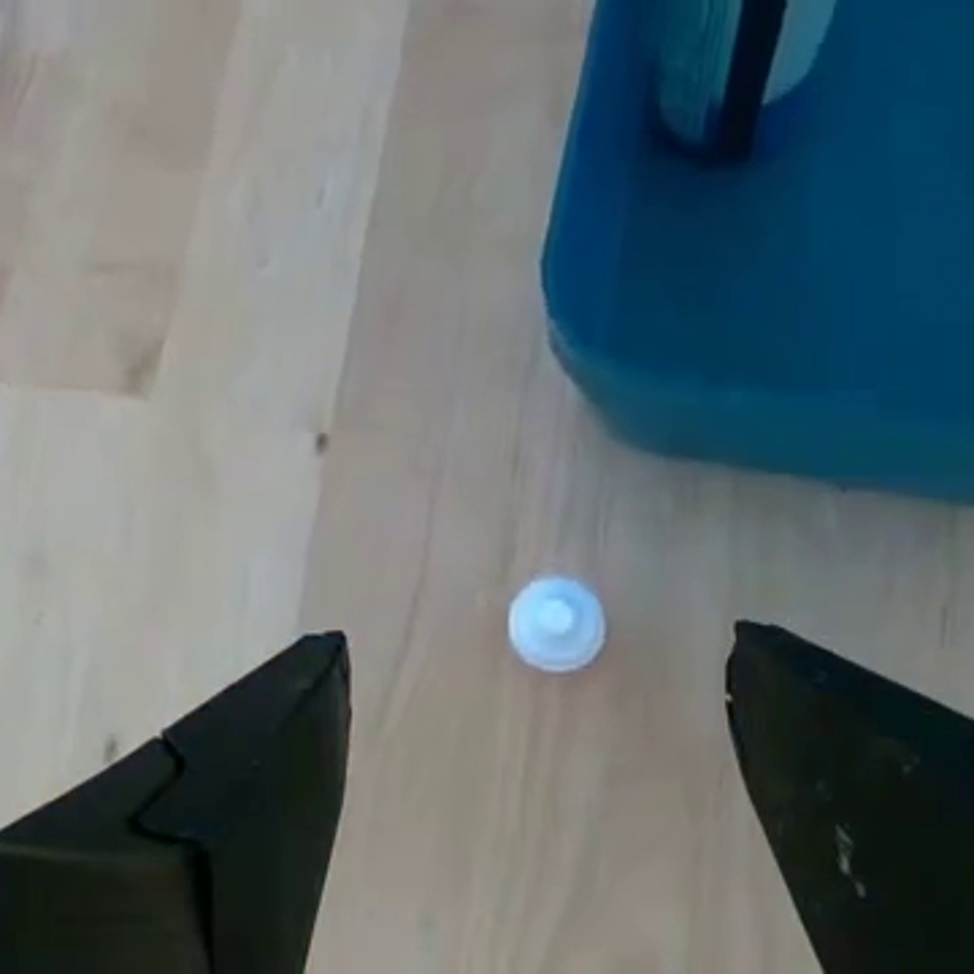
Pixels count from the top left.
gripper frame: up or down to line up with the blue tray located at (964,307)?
You'd move up.
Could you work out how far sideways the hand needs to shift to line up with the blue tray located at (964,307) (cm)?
My estimate is 10.5cm right.
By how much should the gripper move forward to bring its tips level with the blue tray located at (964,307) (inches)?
Approximately 4.0in.
